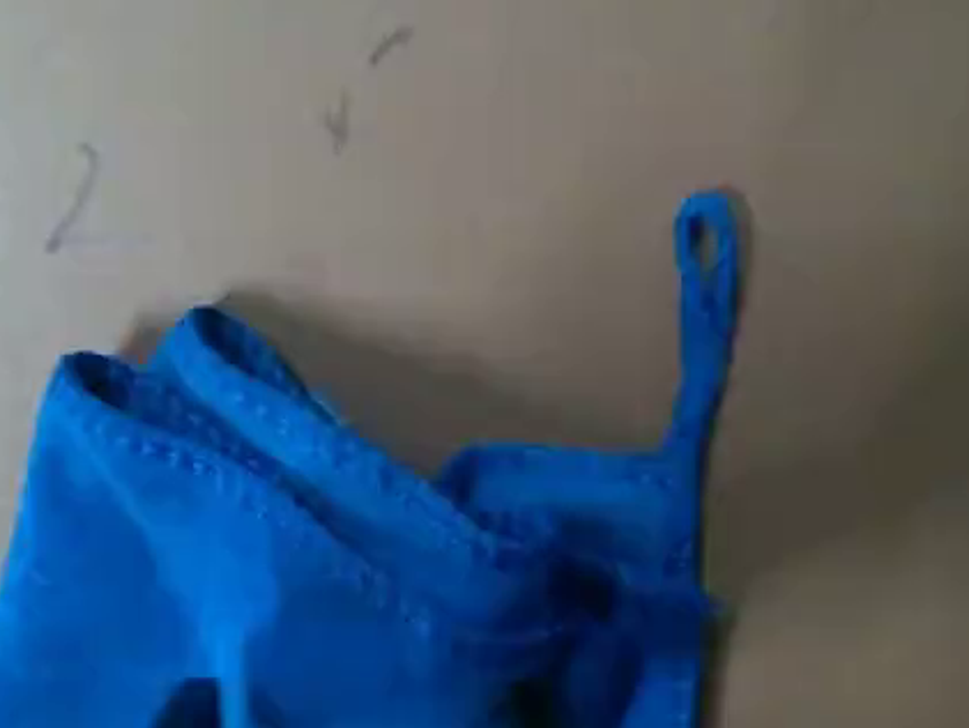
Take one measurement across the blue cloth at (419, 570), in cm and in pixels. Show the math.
True size ≈ 12.4 cm
Endpoints: (15, 538), (703, 593)
Size in pixels = √((703 - 15)² + (593 - 538)²) = 690 px
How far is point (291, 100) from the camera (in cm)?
14.2
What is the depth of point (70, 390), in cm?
14.2
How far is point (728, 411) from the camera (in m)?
0.161
